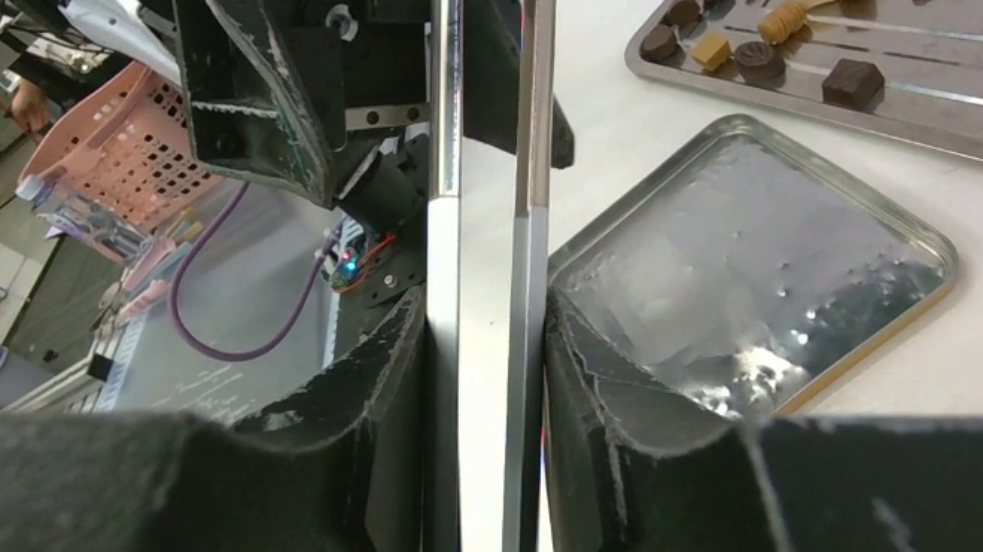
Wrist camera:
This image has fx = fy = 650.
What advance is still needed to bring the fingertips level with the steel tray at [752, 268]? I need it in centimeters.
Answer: ~13.3 centimeters
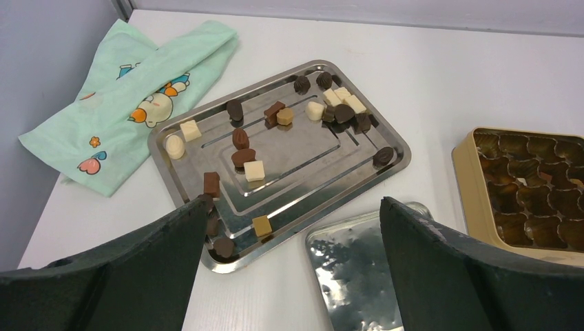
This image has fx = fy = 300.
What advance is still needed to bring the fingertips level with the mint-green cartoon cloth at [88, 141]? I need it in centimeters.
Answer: ~21.8 centimeters
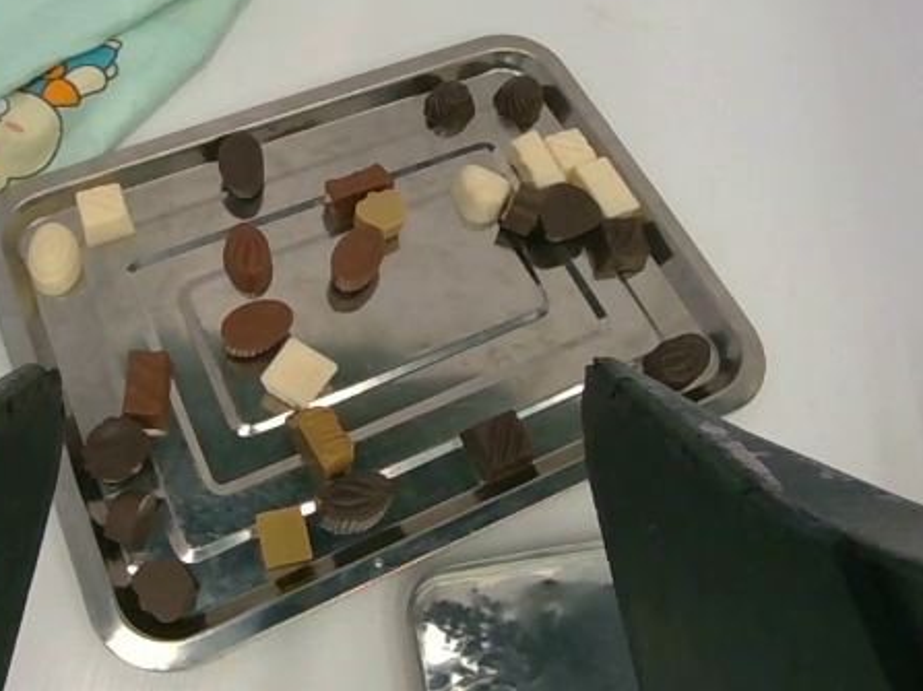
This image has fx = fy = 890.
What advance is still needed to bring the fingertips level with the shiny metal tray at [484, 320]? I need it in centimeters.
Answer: ~18.9 centimeters
